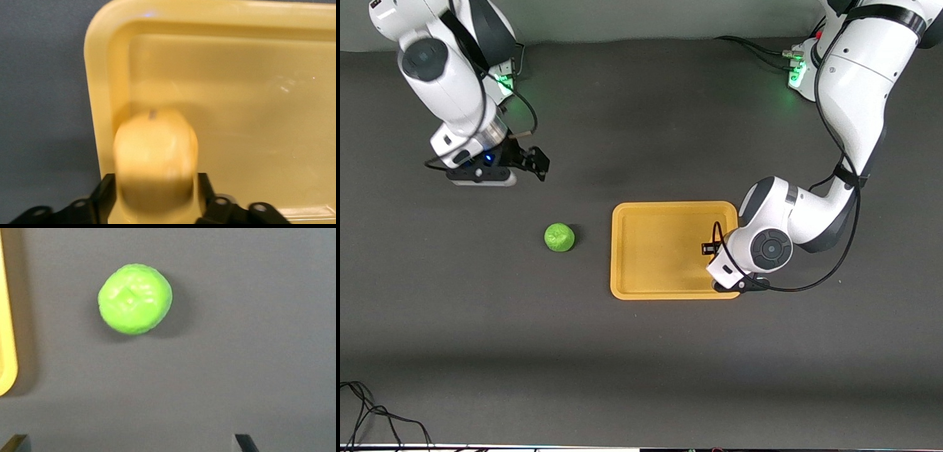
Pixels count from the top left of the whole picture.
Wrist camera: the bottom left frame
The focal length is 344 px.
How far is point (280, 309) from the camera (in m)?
0.377
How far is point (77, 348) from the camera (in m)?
0.401
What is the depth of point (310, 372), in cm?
38.2
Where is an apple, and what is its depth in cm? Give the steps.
Location: (135, 298)
Edge pixels: (108, 326), (160, 274)
Apparent size = sqrt((160 - 108)^2 + (326 - 274)^2) = 74 px
Physical size ≈ 7.2 cm
Distance from the camera = focal length * physical size / apparent size = 344 * 7.2 / 74 = 33.5 cm
